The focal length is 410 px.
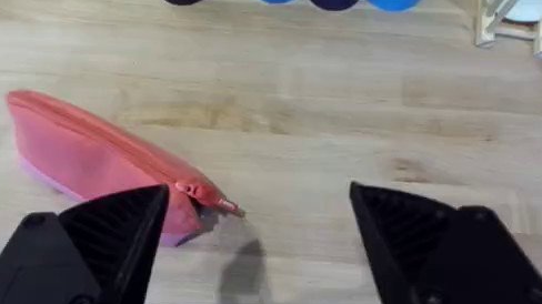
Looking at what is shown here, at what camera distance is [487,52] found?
50.5 cm

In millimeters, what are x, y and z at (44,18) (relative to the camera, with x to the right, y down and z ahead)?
(-295, -175, 520)

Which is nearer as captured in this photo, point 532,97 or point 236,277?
point 236,277

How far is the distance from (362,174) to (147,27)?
32.5cm

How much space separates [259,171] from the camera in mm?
447

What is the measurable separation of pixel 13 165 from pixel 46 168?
7.0cm

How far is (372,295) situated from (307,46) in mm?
298

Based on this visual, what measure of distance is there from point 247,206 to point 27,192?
0.243m

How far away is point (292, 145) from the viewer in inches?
18.05

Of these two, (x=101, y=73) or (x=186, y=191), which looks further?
(x=101, y=73)

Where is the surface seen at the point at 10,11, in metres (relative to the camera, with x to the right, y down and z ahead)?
(-0.344, -0.186, 0.524)

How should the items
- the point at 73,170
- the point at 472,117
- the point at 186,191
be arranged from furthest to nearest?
the point at 472,117 > the point at 73,170 > the point at 186,191

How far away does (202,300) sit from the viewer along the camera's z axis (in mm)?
399

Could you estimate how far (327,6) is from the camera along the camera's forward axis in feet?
1.710

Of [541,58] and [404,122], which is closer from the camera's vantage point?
[404,122]

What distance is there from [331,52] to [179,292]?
327 millimetres

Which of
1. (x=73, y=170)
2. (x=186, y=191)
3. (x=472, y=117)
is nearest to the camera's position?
(x=186, y=191)

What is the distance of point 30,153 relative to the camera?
41.1 centimetres

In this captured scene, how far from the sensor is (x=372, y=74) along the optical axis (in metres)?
0.492

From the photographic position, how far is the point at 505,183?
0.445 metres

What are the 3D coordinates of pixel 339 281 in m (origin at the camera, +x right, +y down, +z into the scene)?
(0.068, 0.129, 0.406)

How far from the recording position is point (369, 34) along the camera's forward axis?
20.19 inches

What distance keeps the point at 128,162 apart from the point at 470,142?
1.196 ft
